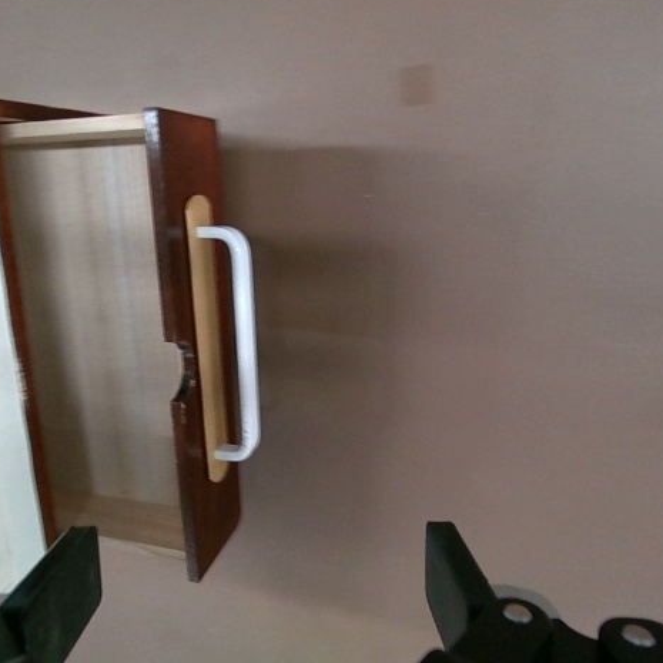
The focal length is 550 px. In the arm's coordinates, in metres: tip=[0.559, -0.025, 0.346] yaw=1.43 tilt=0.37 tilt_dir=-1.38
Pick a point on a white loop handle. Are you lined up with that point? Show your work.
White loop handle: at (244, 345)
Going straight down, the gripper lands at: (419, 283)
Offset right in the image ≈ -0.105 m
Offset up in the image ≈ -0.027 m
Image right, in the arm's axes = (cos(yaw), sin(yaw)) = (cos(1.43), sin(1.43)) = (0.140, 0.990)
Image up, in the arm's axes = (-sin(yaw), cos(yaw)) = (-0.990, 0.140)
Move = offset right × image right + offset up × image up = -0.105 × (0.140, 0.990) + (-0.027) × (-0.990, 0.140) = (0.012, -0.108) m
Target = tip + move = (0.559, -0.025) + (0.012, -0.108) = (0.571, -0.133) m
Distance to move = √(0.012² + (-0.108)²) = 0.109 m
Lined up (within 0.02 m)? 0.109 ≥ 0.02, so no
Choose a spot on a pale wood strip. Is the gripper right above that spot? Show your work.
Pale wood strip: at (207, 338)
Going straight down, the gripper lands at: (419, 283)
Offset right in the image ≈ -0.124 m
Offset up in the image ≈ -0.018 m
Image right, in the arm's axes = (cos(yaw), sin(yaw)) = (cos(1.43), sin(1.43)) = (0.140, 0.990)
Image up, in the arm's axes = (-sin(yaw), cos(yaw)) = (-0.990, 0.140)
Move = offset right × image right + offset up × image up = -0.124 × (0.140, 0.990) + (-0.018) × (-0.990, 0.140) = (0.000, -0.125) m
Target = tip + move = (0.559, -0.025) + (0.000, -0.125) = (0.559, -0.150) m
Distance to move = √(0.000² + (-0.125)²) = 0.125 m
Lined up (within 0.02 m)? 0.125 ≥ 0.02, so no
